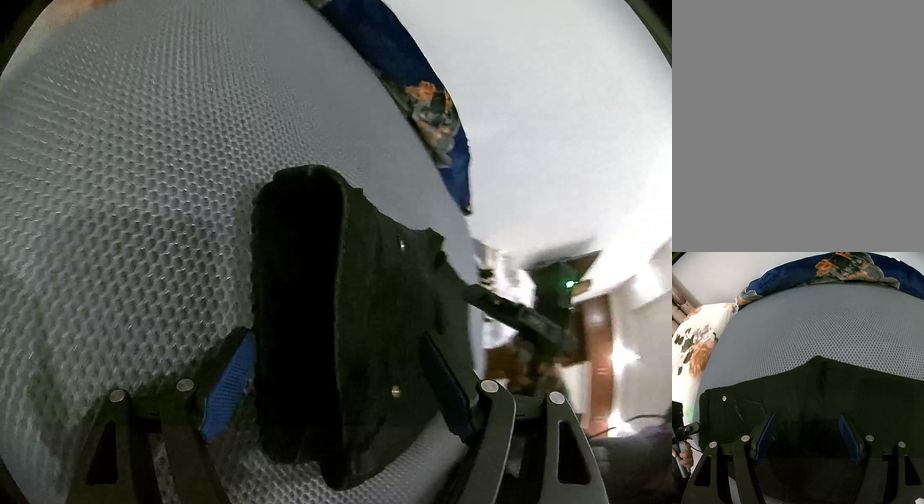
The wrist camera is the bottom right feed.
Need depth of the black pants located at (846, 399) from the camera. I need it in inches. Approx. 6.1in.
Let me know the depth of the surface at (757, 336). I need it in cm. Approx. 29.9cm.
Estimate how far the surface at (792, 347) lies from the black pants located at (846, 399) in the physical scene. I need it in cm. Approx. 14.3cm.
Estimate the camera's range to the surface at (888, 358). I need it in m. Approx. 0.157m.
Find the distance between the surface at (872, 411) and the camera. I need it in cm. Approx. 13.7cm.
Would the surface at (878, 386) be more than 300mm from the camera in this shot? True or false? False.
